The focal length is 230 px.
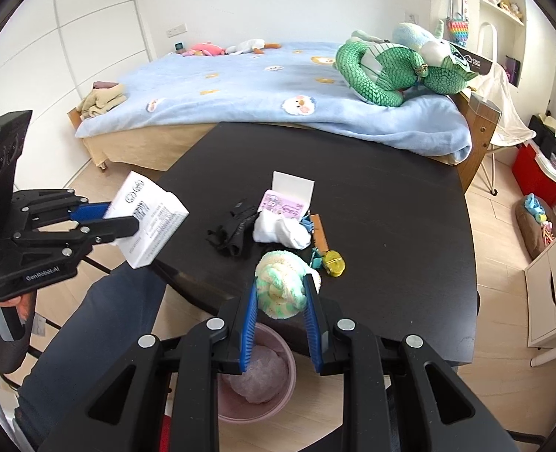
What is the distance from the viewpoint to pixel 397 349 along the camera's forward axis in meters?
0.07

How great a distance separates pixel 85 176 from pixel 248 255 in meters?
1.81

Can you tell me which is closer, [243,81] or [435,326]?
[435,326]

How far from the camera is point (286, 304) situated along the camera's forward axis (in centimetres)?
10.6

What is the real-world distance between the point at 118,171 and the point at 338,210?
1.48 metres

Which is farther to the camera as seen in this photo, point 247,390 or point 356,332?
point 247,390

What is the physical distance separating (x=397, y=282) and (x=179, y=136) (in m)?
0.73

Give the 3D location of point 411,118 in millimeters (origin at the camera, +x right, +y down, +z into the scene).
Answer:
(297, -238, 401)

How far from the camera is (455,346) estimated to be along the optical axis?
0.582ft

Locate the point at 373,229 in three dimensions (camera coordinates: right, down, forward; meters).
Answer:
(0.132, 0.005, 0.295)

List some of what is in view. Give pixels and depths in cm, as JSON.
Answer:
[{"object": "black sock", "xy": [234, 226], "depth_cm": 27.9}, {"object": "pink bin", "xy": [258, 378], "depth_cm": 46.9}, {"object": "green plush", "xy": [389, 75], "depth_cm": 41.3}, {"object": "white sock", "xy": [280, 232], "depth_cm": 26.8}, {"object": "bed", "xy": [263, 86], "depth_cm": 62.8}, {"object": "yellow tape measure", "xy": [333, 263], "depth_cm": 25.6}]

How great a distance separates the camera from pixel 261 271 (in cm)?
11.2

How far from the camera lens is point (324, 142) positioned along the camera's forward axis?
43.9cm

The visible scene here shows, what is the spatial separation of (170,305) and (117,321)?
38.4 centimetres

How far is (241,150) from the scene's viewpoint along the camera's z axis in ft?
1.47

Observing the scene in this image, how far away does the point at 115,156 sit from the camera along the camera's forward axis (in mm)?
956

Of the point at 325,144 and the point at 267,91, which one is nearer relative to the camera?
the point at 325,144

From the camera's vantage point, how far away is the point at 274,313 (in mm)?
110
